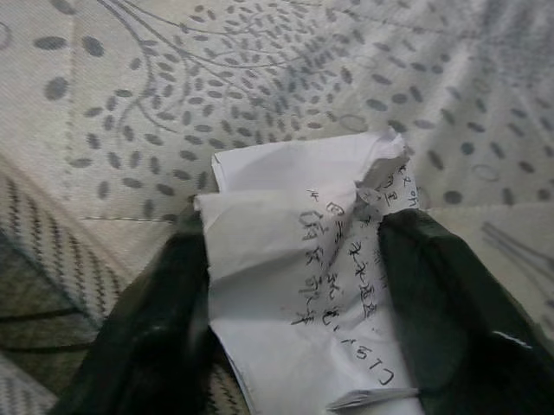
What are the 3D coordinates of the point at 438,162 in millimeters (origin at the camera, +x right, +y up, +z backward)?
(58, 15, -124)

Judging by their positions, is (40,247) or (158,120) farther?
(158,120)

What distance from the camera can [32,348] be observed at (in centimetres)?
7.8

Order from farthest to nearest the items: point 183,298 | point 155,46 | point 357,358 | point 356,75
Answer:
point 356,75 → point 155,46 → point 357,358 → point 183,298

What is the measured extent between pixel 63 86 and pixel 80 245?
4.5 cm

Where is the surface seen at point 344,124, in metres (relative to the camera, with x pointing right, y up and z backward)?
(0.024, 0.028, -0.123)

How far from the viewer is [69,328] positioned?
7.7 cm

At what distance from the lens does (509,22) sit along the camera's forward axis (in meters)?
0.20

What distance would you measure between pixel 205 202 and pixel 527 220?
0.372ft

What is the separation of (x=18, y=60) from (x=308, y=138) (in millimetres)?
84

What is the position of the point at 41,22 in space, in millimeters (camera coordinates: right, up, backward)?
(-68, 53, -102)

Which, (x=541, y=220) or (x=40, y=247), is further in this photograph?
(x=541, y=220)

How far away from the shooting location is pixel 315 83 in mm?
126

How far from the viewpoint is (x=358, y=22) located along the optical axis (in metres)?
0.15

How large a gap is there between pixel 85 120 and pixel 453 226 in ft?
0.36

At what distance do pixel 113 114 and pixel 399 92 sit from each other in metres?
0.10

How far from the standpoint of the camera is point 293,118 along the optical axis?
118 mm

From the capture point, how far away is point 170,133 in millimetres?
100

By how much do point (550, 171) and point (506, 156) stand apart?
0.069ft

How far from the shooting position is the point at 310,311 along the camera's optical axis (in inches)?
3.43

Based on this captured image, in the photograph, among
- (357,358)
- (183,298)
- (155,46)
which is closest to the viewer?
(183,298)

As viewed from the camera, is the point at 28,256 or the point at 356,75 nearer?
the point at 28,256

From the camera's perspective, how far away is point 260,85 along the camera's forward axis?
0.12 metres
